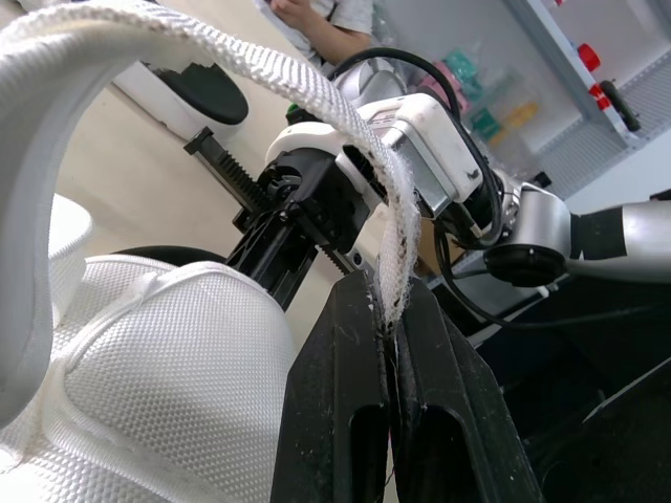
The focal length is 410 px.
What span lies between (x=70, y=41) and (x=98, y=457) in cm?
7.4

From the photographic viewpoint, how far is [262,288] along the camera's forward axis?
165 mm

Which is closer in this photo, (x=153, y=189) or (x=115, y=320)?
(x=115, y=320)

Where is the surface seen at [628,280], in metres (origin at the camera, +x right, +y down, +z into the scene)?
(0.225, 0.021, 0.314)

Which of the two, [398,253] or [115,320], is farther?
[115,320]

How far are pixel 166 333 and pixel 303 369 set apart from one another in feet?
0.20

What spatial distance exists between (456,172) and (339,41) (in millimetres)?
970

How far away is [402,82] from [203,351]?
7.78 inches

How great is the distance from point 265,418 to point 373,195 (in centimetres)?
11.8

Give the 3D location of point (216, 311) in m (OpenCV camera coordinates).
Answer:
(-0.039, 0.019, 0.133)

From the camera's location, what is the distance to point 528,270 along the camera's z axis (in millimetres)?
317

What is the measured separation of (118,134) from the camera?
9.31 inches

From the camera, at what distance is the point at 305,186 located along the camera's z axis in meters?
0.18

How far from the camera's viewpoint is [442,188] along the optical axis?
0.530 feet

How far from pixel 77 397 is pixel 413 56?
233 millimetres

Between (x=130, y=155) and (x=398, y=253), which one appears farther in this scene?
(x=130, y=155)

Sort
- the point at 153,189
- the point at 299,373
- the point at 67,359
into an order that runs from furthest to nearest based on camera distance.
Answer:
the point at 153,189 > the point at 67,359 > the point at 299,373

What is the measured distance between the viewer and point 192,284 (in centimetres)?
13.6

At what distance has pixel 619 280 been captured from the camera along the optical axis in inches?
12.54

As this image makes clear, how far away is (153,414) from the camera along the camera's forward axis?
9.2cm

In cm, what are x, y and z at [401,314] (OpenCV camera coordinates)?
(1.1, 1.1, 7.2)

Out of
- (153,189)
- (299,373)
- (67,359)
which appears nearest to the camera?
(299,373)

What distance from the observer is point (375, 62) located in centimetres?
23.5
